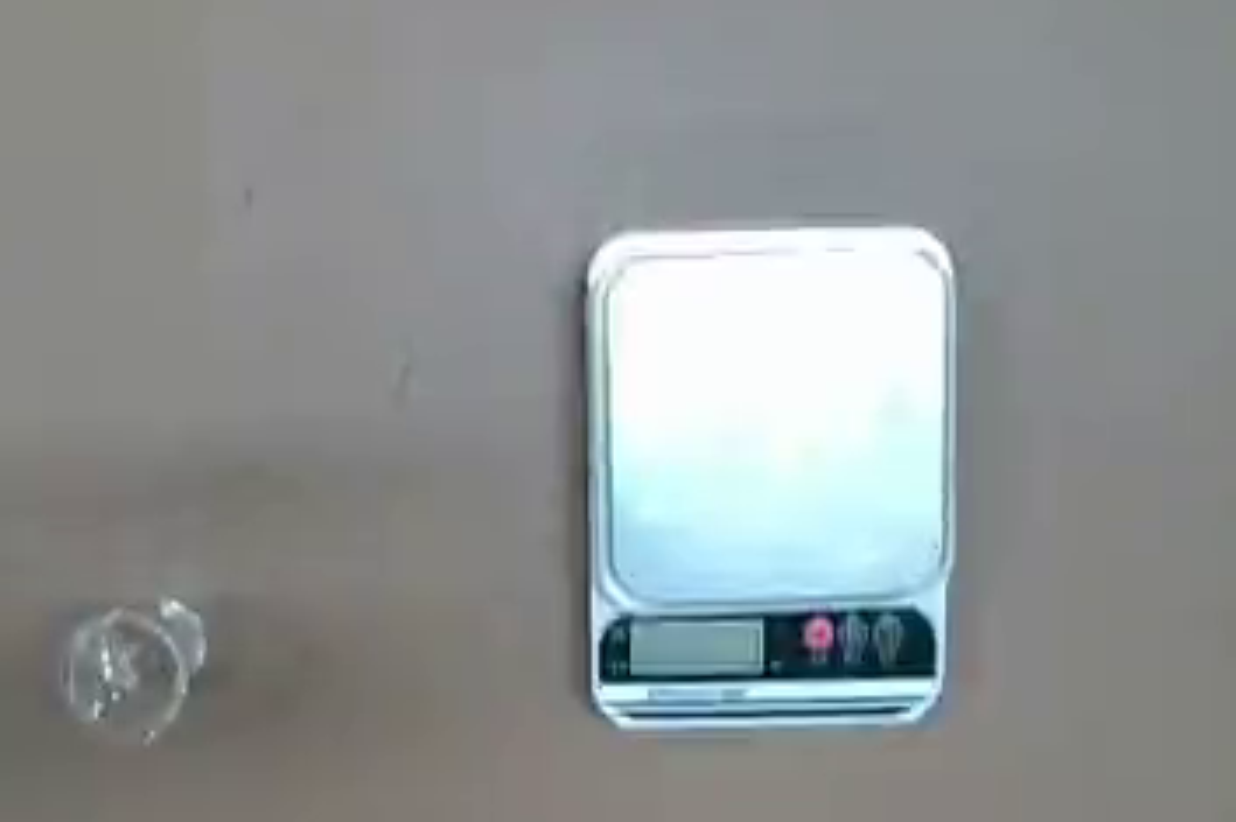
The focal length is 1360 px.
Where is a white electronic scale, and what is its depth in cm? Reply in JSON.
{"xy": [772, 480], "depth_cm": 54.0}
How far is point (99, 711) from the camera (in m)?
0.585
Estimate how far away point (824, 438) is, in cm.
53.7
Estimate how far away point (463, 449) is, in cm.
57.1
